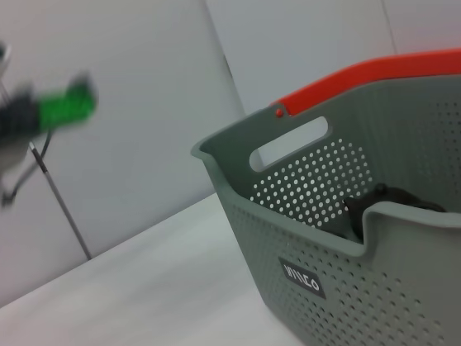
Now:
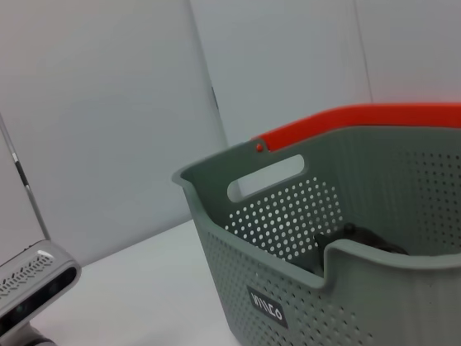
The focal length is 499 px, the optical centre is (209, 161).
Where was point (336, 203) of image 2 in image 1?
[365, 164]
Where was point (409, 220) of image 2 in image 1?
[444, 176]
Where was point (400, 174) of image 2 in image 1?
[431, 128]
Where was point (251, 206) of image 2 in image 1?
[275, 174]
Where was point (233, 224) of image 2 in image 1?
[258, 194]
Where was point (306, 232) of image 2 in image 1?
[334, 197]
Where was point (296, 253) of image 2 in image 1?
[325, 220]
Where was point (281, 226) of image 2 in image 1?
[308, 193]
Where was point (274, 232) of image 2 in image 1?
[301, 199]
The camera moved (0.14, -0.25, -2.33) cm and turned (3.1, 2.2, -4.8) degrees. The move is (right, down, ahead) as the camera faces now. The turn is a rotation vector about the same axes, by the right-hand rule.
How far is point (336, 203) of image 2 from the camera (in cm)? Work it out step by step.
Same point in image 1: (365, 164)
Lens distortion: small
Without the rotation = (365, 164) rotated by (-3.1, -2.2, 4.8) degrees = (343, 203)
Shift in x = 343 − 336 = 7 px, too small to triangulate
Depth by eye ≈ 65.1 cm
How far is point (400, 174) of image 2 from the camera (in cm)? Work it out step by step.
Same point in image 1: (431, 128)
Lens distortion: small
Without the rotation = (431, 128) rotated by (-3.1, -2.2, 4.8) degrees = (409, 173)
Shift in x = 409 − 400 = 9 px, too small to triangulate
Depth by eye ≈ 58.8 cm
